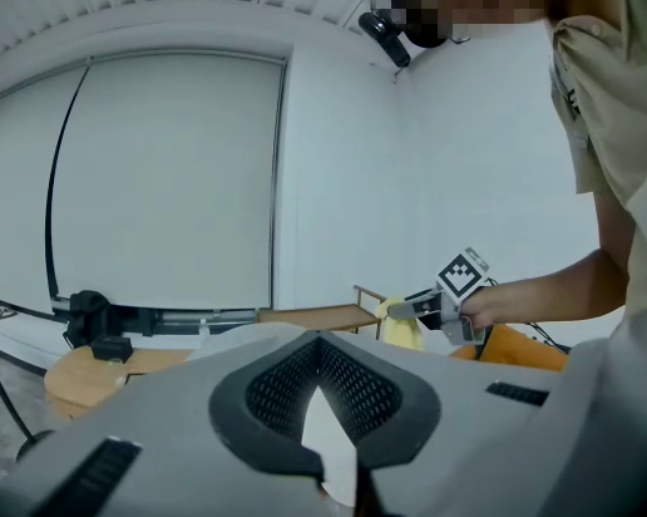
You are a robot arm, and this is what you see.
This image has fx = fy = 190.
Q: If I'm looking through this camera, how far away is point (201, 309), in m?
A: From where the picture was taken, point (201, 309) is about 1.127m away.
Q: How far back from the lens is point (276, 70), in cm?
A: From where the picture was taken, point (276, 70) is about 100.9cm away.
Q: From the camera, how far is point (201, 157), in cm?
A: Relative to the camera, point (201, 157) sits at a depth of 95.7cm.
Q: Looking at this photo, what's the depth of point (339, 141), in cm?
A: Point (339, 141) has a depth from the camera of 114.8cm.
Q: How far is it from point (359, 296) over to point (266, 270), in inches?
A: As the crow flies, point (359, 296) to point (266, 270) is 26.6in.
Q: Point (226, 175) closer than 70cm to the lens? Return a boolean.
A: false
